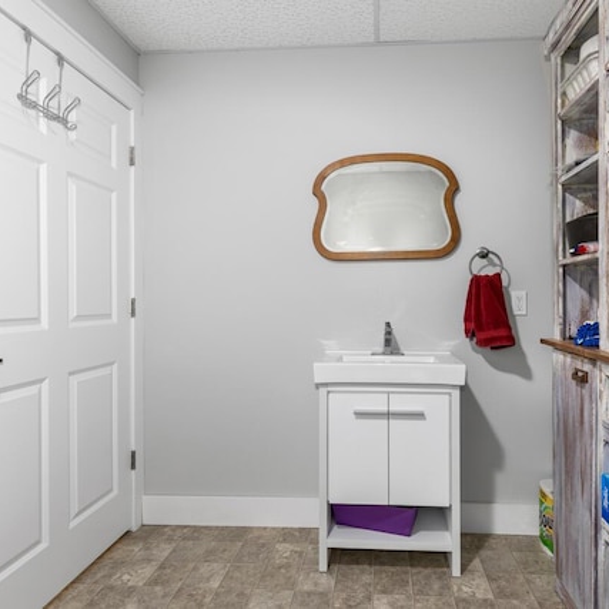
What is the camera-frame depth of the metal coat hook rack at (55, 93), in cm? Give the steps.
Edge pixels: (24, 32), (75, 130)
True span parallel to the image plane ≈ 39.2 cm
Apparent span = sqrt((75 - 24)^2 + (130 - 32)^2) = 110 px
Focal length ≈ 500 px
Depth = focal length * true span / apparent span = 500 * 39.2 / 110 = 178.2 cm
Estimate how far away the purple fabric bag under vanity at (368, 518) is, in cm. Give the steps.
Edge pixels: (331, 515), (416, 521)
True span parallel to the image plane ≈ 35.1 cm
Apparent span = sqrt((416 - 331)^2 + (521 - 515)^2) = 85 px
Depth = focal length * true span / apparent span = 500 * 35.1 / 85 = 206.5 cm
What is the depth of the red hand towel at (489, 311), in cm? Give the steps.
Edge pixels: (476, 273), (493, 349)
True span parallel to the image plane ≈ 34.7 cm
Apparent span = sqrt((493 - 476)^2 + (349 - 273)^2) = 78 px
Depth = focal length * true span / apparent span = 500 * 34.7 / 78 = 222.4 cm
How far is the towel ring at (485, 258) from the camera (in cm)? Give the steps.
Edge pixels: (468, 266), (504, 266)
True span parallel to the image plane ≈ 16.8 cm
Apparent span = 504 - 468 = 36 px
Depth = focal length * true span / apparent span = 500 * 16.8 / 36 = 233.3 cm
